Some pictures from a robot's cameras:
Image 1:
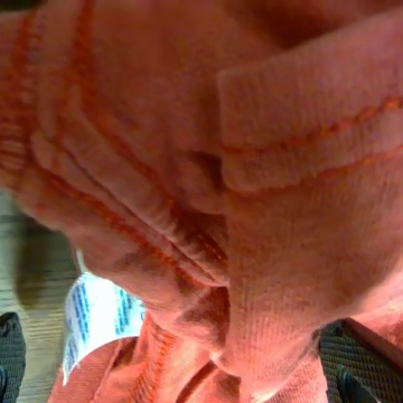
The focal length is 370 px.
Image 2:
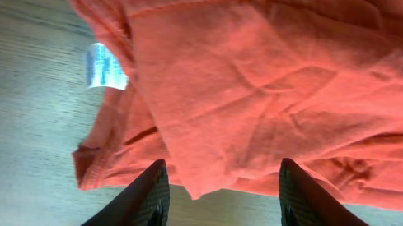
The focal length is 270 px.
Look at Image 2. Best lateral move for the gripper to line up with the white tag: left.
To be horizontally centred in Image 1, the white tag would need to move right.
